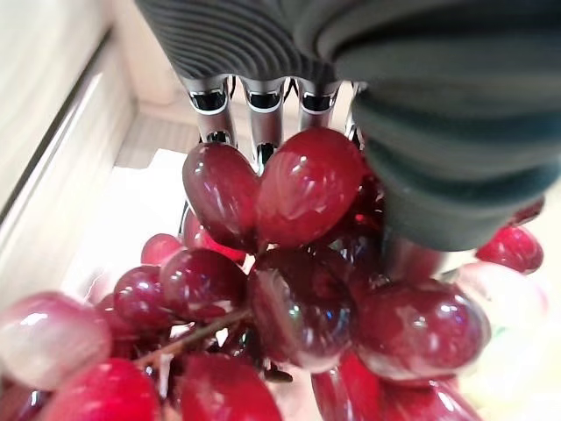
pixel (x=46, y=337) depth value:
0.067 meters
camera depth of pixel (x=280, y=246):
0.080 meters
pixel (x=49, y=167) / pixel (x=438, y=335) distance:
0.169 meters
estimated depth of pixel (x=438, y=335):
0.067 meters
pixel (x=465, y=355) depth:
0.068 meters
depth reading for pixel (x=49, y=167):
0.130 meters
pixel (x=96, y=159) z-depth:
0.172 meters
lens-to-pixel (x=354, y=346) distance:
0.080 meters
